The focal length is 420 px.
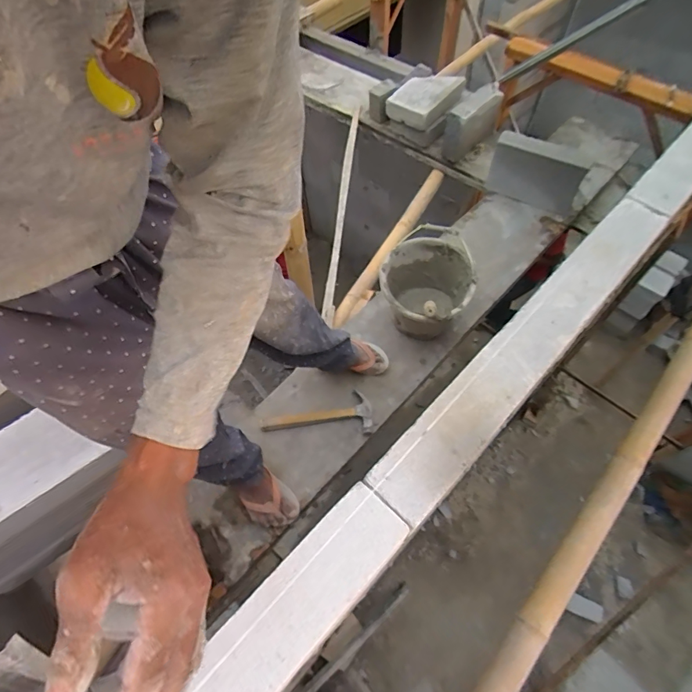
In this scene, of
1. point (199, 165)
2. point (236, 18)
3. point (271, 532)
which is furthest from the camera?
point (271, 532)

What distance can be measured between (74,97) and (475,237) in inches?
57.98

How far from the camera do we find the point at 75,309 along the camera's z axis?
0.448 metres

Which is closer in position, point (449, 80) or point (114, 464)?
point (114, 464)

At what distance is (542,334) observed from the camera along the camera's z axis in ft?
1.769

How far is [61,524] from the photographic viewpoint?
1.037m

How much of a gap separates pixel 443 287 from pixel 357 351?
347mm

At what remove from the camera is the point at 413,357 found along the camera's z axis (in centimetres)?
131.4

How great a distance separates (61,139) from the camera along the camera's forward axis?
0.212 m

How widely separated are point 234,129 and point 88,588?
0.917 ft

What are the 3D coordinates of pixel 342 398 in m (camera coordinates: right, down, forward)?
(-0.011, 0.154, 1.235)

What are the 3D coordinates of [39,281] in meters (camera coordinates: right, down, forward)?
(-0.238, -0.050, 0.327)

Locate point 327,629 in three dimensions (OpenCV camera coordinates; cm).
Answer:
(-1.7, 26.2, 39.0)

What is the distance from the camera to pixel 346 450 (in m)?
1.166

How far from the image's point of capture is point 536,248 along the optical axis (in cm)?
149.7

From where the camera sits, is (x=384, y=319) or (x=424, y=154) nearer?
(x=384, y=319)

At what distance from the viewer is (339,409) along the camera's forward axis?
122.2 cm

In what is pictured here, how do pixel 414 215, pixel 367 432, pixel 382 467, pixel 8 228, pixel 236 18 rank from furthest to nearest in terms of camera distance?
pixel 414 215 → pixel 367 432 → pixel 382 467 → pixel 8 228 → pixel 236 18

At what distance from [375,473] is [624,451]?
46.24 inches

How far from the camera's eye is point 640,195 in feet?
2.335

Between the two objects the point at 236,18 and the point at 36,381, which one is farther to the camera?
the point at 36,381

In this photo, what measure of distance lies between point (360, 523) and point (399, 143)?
6.182 ft

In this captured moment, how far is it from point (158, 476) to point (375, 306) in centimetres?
117.9
